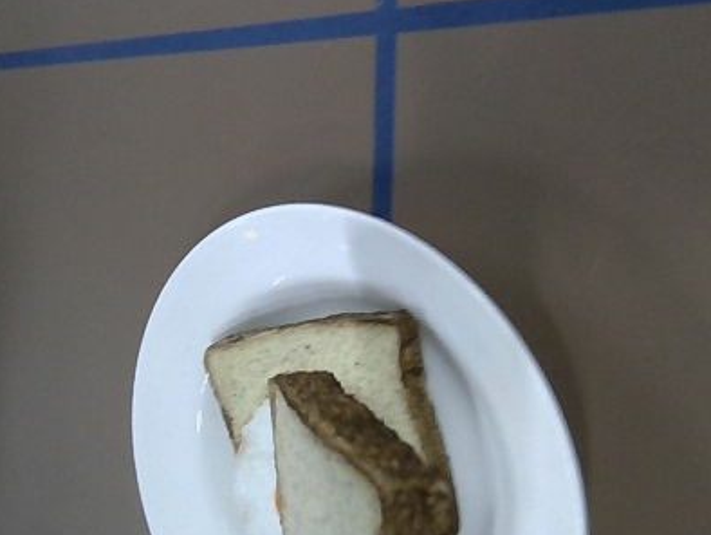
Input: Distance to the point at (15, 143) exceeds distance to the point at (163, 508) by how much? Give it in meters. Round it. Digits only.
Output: 0.10
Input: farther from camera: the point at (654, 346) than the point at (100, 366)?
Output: no
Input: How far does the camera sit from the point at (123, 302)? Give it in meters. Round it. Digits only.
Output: 0.46
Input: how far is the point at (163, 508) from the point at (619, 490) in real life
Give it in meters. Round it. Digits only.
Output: 0.22
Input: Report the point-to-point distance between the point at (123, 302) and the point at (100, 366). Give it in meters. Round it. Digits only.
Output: 0.04
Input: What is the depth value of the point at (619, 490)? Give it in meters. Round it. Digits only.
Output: 0.30
